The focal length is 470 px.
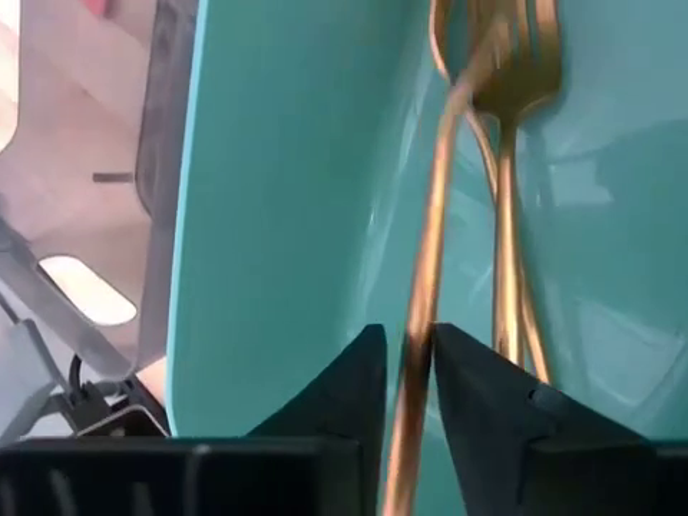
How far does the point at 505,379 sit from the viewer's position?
0.07m

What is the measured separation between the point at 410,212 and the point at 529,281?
5.0 cm

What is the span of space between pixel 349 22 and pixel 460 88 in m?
0.04

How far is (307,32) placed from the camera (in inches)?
5.18

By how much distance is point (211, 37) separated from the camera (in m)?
0.11

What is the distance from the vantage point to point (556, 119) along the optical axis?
13.9 cm

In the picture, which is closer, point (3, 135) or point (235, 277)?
point (235, 277)

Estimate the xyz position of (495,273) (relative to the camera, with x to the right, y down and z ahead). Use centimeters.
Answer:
(5.0, 0.5, 15.2)

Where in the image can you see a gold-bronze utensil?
[435,211]

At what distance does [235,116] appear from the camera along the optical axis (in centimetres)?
12.6

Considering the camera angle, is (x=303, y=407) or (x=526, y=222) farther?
(x=526, y=222)

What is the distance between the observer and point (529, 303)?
148 mm

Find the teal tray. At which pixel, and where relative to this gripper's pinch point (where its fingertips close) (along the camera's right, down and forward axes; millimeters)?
[275, 215], offset (-39, -33, 43)

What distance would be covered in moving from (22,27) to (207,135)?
295 millimetres

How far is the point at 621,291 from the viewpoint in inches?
5.39

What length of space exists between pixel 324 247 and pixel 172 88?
5.37 inches

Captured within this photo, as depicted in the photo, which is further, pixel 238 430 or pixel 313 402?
pixel 238 430

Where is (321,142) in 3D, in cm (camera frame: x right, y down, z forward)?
(-0.7, -3.7, 15.2)

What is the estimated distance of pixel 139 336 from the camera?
19.5 centimetres
